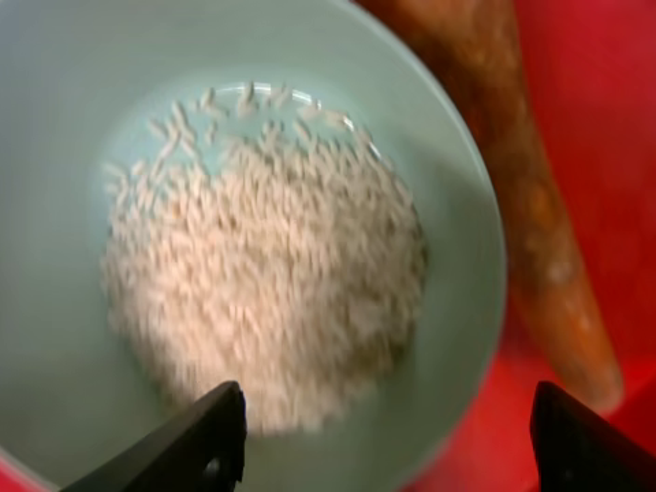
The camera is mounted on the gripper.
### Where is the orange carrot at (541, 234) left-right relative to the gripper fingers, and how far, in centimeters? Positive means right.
3.7

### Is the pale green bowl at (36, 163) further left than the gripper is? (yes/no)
Yes.

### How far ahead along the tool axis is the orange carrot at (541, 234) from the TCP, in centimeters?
2.6

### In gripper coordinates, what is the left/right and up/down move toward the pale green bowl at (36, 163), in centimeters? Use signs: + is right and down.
-8.1, -4.5

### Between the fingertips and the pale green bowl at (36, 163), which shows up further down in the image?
The fingertips.

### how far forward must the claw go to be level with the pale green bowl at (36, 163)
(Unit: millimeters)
29

